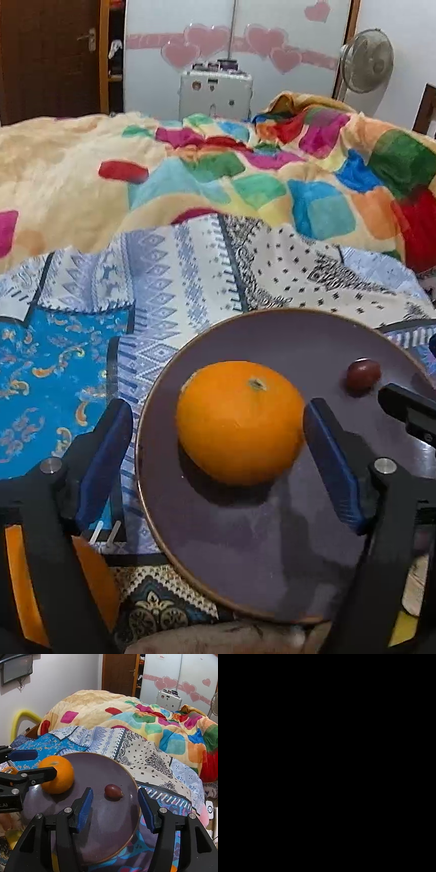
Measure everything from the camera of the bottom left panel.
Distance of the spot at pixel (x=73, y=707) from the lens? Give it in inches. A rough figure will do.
Approx. 20 in.
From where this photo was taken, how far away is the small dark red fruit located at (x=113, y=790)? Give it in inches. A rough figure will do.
Approx. 6 in.
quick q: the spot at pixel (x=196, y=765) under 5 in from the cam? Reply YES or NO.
NO.
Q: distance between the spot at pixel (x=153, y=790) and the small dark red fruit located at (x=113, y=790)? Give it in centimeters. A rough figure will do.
Approx. 7 cm.
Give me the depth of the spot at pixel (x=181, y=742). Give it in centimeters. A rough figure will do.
Approx. 35 cm.
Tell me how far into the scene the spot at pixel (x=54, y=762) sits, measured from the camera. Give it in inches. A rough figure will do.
Approx. 6 in.
